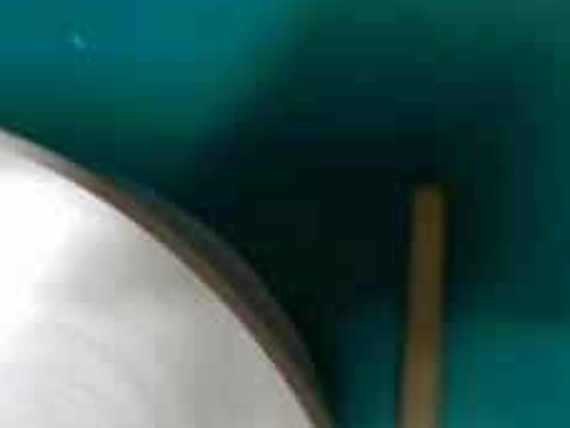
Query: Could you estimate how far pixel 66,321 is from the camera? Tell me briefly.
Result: The camera depth at pixel 66,321 is 129 mm.
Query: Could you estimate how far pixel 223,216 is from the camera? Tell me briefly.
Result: The camera depth at pixel 223,216 is 127 mm.
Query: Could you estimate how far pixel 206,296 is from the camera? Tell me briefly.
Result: The camera depth at pixel 206,296 is 125 mm.
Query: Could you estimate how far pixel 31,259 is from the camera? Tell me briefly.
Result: The camera depth at pixel 31,259 is 126 mm.
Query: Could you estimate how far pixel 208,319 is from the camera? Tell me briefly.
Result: The camera depth at pixel 208,319 is 126 mm.
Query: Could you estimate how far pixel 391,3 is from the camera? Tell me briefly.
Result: The camera depth at pixel 391,3 is 117 mm.
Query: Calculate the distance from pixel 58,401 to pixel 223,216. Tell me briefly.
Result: Pixel 58,401 and pixel 223,216 are 41 mm apart.
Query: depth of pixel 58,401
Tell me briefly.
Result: The distance from the camera to pixel 58,401 is 133 mm.
